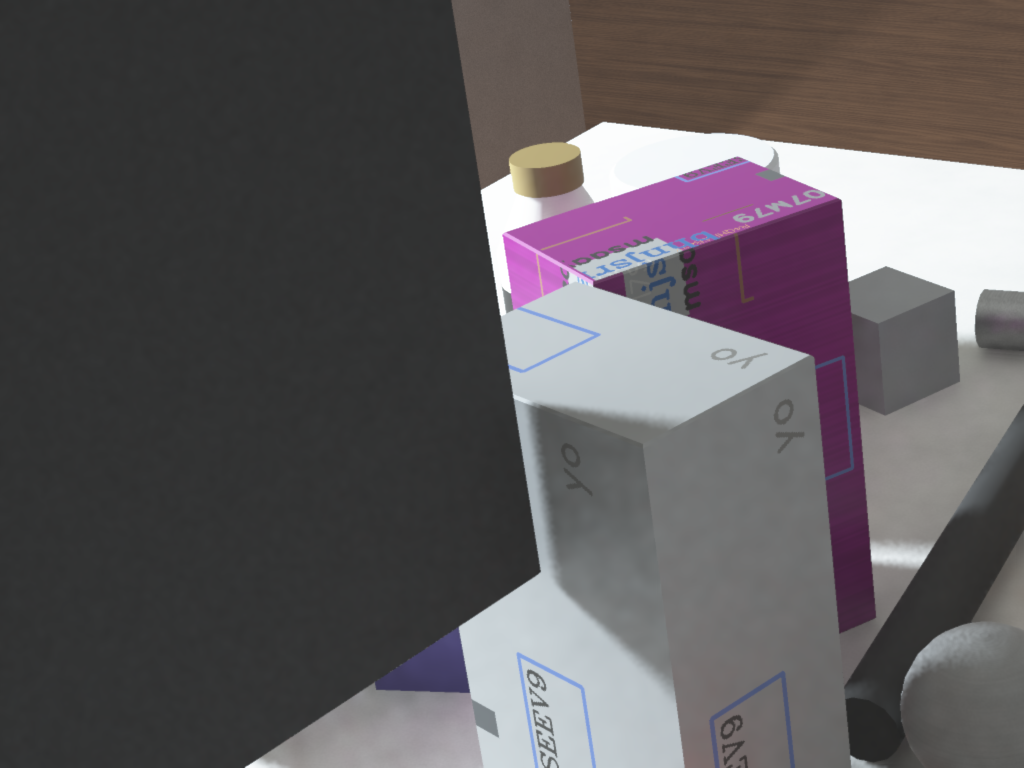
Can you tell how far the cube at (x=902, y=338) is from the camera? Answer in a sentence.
Its depth is about 92.1 cm.
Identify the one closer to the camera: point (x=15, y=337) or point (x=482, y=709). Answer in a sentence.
Point (x=15, y=337) is the nearer one.
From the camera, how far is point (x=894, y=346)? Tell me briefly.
92.0 cm from the camera.
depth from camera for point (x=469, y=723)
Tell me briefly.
About 76.2 cm from the camera.
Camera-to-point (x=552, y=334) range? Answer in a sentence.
I'd say 64.1 cm.
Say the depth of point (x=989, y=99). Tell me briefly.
Somewhere near 330.7 cm.
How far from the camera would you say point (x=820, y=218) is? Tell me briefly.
About 71.5 cm from the camera.
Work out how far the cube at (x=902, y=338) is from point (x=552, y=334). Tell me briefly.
Roughly 32.0 cm in a straight line.
